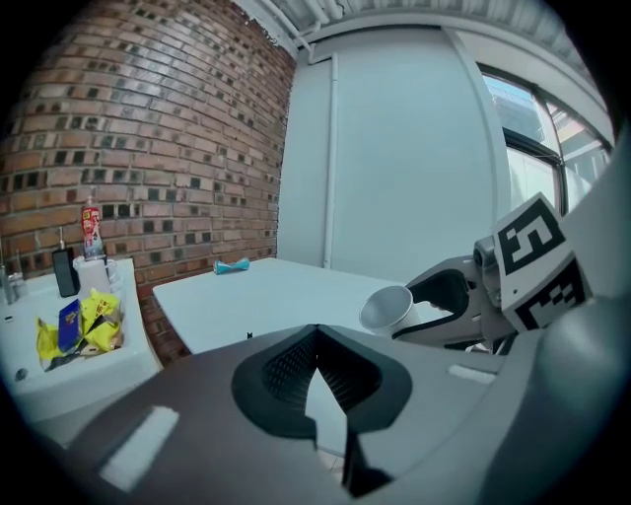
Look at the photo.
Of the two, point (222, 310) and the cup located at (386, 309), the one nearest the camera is the cup located at (386, 309).
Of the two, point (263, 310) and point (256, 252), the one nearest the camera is point (263, 310).
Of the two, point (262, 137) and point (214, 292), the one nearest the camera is point (214, 292).
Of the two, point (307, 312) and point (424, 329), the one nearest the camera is point (424, 329).
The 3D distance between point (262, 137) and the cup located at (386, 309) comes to 42.6 in.
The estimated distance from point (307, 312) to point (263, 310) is 4.1 in.
